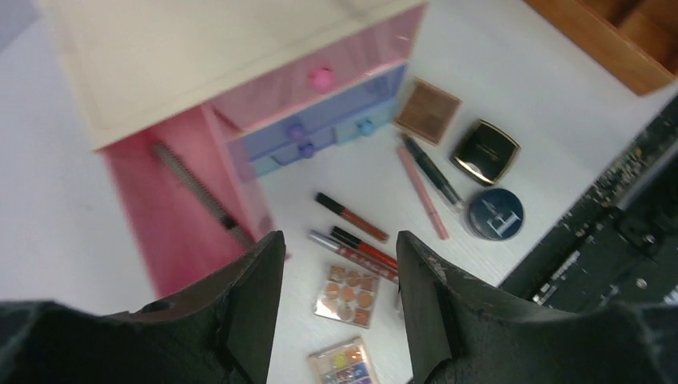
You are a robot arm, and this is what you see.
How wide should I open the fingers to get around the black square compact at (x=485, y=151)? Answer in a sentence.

The physical width of the black square compact at (x=485, y=151) comes out to 6.5 centimeters.

